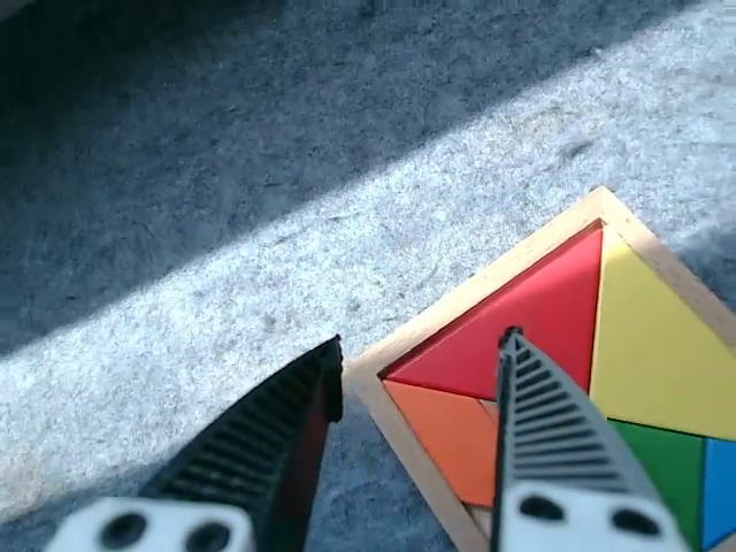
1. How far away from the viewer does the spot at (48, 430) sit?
approx. 22.9 cm
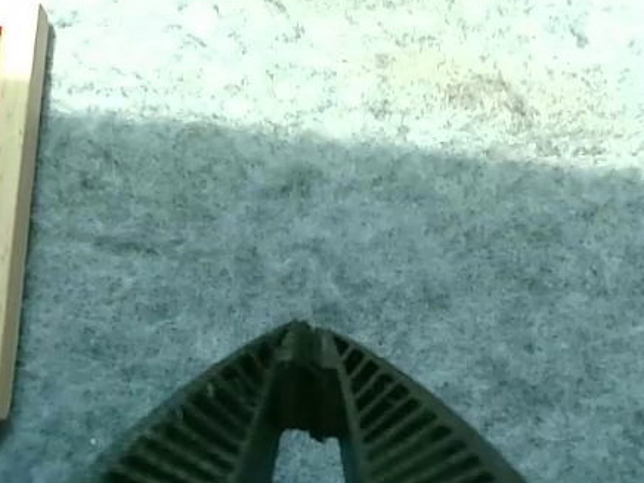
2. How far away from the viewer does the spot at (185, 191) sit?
approx. 18.3 cm
